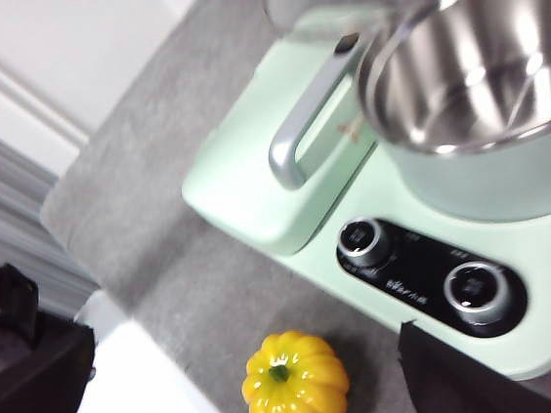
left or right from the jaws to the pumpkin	right
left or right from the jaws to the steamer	right
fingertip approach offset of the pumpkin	15.2 centimeters
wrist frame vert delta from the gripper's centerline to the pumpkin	down 14.6 centimeters
